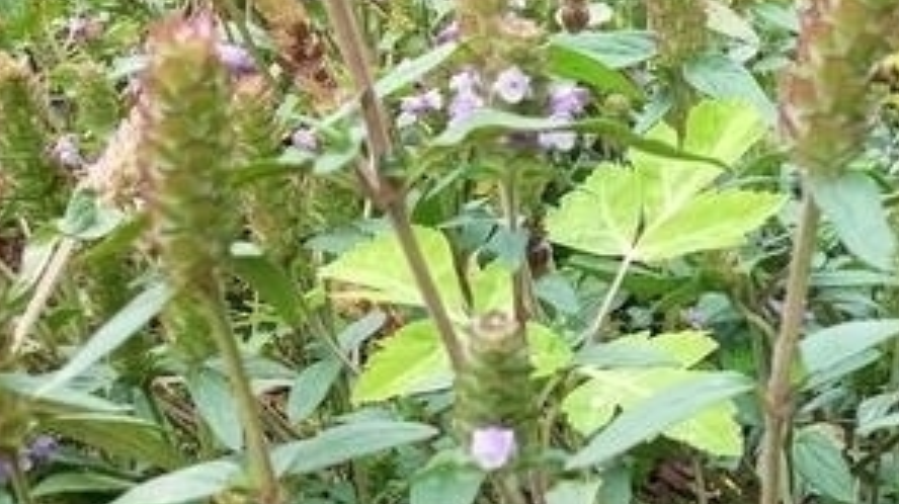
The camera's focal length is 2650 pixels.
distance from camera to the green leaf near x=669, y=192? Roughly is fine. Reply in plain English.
The range from the camera to the green leaf near x=669, y=192 is 0.53 metres.
